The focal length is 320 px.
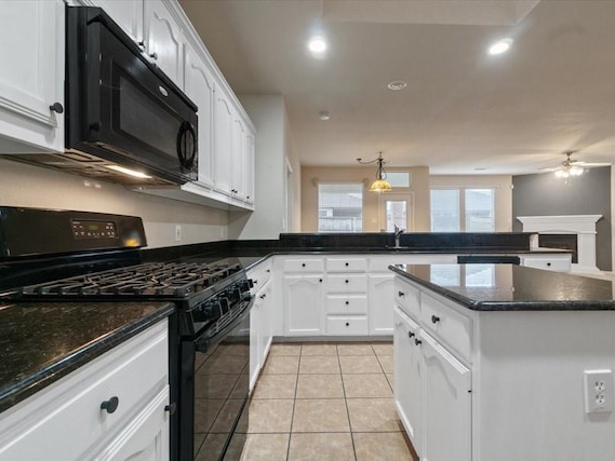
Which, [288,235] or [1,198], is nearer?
[1,198]

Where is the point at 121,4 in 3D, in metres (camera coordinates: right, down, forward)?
(-0.67, -0.81, 1.19)

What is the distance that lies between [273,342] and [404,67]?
2.93 meters

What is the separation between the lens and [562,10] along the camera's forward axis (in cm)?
212

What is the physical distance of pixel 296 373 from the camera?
2564mm

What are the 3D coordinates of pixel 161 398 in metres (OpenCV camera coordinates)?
(-0.41, 0.47, 0.92)

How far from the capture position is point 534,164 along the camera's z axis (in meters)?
7.38

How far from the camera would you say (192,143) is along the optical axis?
1705 mm

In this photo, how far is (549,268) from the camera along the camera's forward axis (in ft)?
9.89

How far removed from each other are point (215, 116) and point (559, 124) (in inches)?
193

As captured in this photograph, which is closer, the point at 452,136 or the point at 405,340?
the point at 405,340

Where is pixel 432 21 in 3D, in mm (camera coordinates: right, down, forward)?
(905, -1507, 2270)

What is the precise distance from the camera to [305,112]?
162 inches

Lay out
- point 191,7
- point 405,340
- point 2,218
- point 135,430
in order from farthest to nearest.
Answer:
point 191,7 > point 405,340 > point 2,218 > point 135,430

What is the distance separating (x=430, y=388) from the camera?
4.13 ft

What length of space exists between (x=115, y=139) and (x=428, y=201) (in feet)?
25.4

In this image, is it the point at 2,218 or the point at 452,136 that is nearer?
the point at 2,218

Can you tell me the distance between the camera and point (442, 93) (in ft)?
11.4

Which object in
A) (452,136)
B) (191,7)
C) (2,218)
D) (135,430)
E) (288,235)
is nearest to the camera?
(135,430)

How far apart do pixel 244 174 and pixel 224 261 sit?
112cm

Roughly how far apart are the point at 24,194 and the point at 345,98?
10.4ft

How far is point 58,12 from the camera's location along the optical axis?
35.9 inches

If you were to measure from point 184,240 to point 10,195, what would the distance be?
4.40 ft
